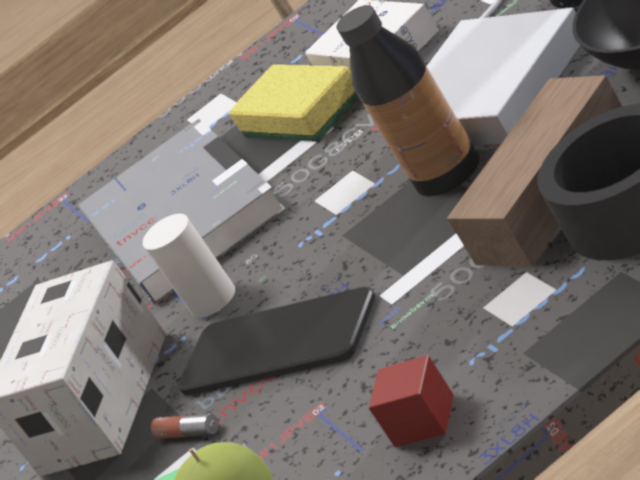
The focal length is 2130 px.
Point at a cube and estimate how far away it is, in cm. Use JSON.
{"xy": [411, 401], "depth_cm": 129.6}
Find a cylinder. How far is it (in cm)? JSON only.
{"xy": [189, 265], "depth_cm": 154.0}
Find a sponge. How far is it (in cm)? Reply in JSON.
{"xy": [295, 103], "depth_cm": 169.5}
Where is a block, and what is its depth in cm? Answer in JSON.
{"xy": [509, 181], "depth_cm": 141.3}
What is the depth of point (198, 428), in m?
1.434
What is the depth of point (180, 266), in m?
1.539
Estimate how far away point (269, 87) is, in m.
1.741
